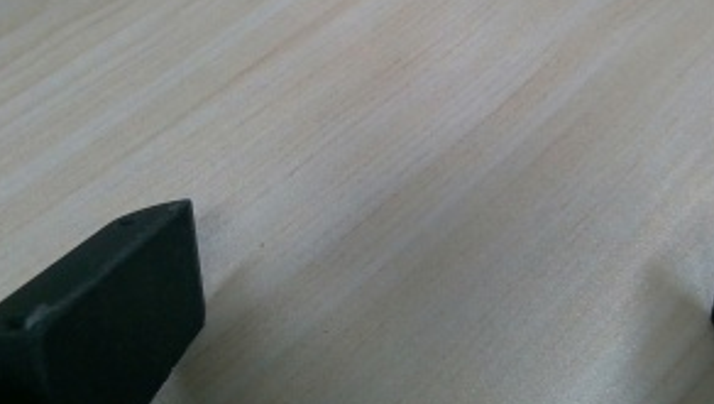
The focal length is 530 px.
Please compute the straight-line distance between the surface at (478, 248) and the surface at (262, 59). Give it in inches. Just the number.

2.7

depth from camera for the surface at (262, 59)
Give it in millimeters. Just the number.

129

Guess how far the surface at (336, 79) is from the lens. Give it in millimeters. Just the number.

125

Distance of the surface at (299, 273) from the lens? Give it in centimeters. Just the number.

10.6

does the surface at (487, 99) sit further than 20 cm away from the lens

No.

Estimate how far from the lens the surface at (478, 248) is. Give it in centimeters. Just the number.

10.4

